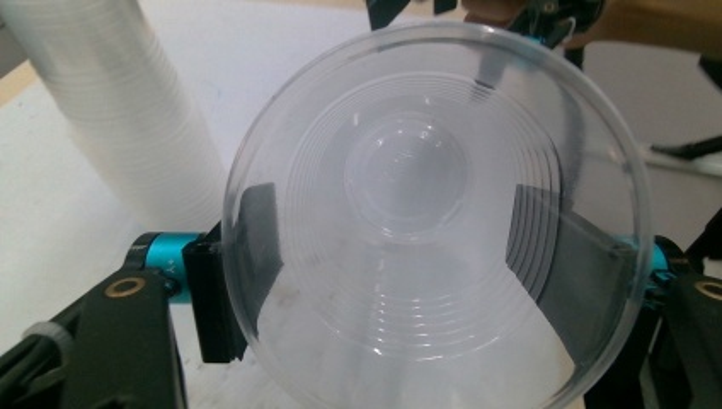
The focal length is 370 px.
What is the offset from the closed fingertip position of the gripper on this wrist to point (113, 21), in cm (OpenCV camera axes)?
(-12.2, -9.1, 5.3)

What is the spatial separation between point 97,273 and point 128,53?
157 mm

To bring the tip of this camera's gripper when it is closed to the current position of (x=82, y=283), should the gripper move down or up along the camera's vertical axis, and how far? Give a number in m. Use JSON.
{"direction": "down", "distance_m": 0.046}

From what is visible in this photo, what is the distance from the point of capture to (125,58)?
0.177 metres

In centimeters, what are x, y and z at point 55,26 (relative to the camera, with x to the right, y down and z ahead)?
(-13.1, -7.6, 15.7)

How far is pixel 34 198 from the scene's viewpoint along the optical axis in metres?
0.291

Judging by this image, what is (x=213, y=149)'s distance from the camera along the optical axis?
0.256 m

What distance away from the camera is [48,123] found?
0.349 m

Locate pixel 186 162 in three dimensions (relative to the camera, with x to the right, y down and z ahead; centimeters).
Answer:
(-10.8, -2.6, 22.7)

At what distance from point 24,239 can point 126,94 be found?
0.172 metres

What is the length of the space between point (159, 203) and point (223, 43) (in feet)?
0.951

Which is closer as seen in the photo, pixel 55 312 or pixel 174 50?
pixel 55 312

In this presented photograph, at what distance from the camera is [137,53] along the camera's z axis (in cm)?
18.0

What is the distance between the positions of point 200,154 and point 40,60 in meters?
0.088

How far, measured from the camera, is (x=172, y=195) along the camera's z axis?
0.768 feet

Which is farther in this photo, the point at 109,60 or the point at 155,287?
the point at 109,60

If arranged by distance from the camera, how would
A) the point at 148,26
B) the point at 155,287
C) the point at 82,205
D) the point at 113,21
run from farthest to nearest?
the point at 82,205
the point at 148,26
the point at 113,21
the point at 155,287

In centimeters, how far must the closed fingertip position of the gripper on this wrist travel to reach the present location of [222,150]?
25.9

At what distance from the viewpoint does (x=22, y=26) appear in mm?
157

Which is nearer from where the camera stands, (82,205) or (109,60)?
(109,60)

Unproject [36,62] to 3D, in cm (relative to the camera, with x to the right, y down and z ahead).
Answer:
(-15.0, -6.6, 17.0)

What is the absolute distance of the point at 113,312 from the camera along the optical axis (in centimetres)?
5.9

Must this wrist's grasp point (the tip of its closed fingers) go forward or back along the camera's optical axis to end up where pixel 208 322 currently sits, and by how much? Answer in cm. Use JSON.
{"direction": "back", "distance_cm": 3.5}

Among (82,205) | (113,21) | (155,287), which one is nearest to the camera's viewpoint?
(155,287)

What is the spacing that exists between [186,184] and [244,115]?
0.481ft

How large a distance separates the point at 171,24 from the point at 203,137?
33.6 cm

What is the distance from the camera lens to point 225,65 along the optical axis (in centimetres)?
41.4
